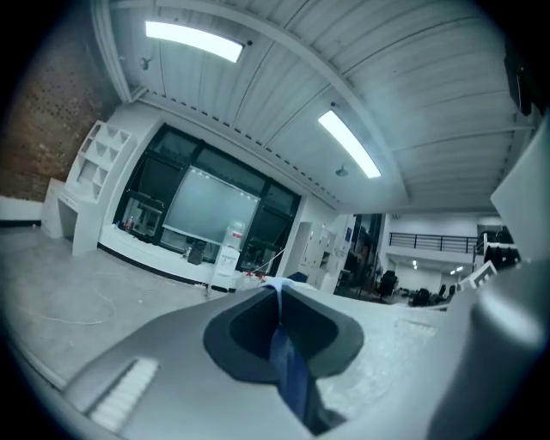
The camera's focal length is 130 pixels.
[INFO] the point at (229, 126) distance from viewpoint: 6.6 ft.
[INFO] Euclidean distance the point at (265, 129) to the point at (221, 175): 4.1 ft.
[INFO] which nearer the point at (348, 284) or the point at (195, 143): The point at (195, 143).
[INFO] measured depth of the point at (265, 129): 6.2 ft.
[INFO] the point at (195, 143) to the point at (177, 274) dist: 8.2 ft.
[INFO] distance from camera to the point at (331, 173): 8.0 ft.
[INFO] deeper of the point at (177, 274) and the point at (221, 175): The point at (221, 175).
